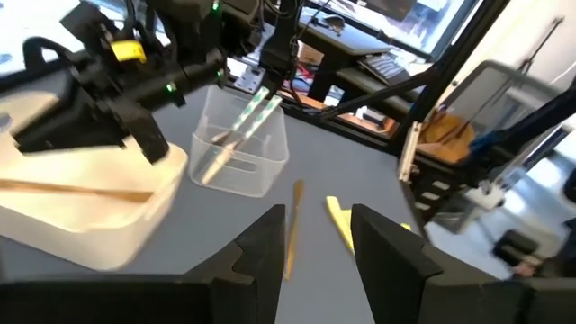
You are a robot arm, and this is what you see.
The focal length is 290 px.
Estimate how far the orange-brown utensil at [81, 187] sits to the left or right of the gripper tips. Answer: Left 0.263 meters
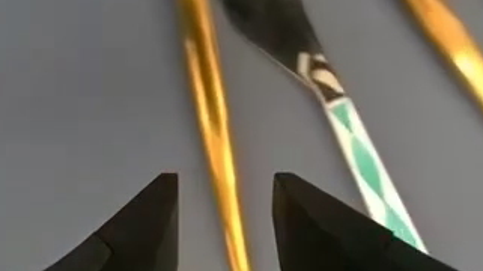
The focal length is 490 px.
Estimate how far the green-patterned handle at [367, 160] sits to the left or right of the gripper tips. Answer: Right 0.048 meters
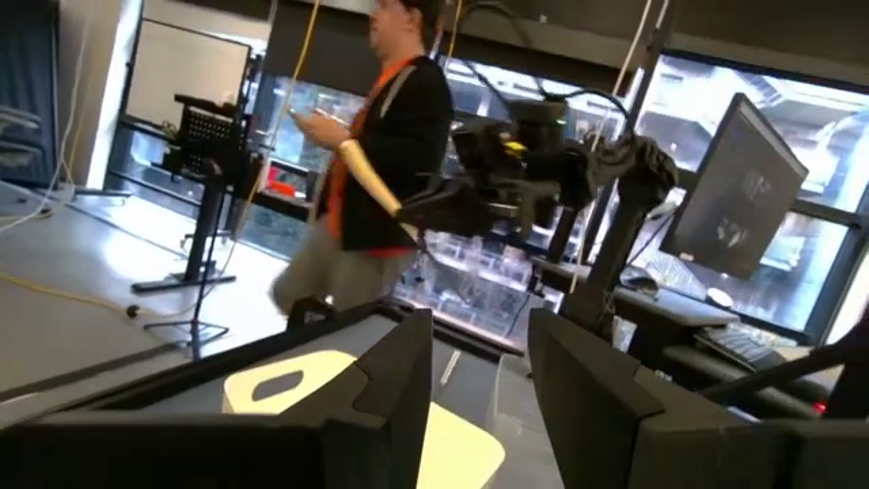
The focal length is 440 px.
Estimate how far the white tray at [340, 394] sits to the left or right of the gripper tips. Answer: Left 0.024 meters
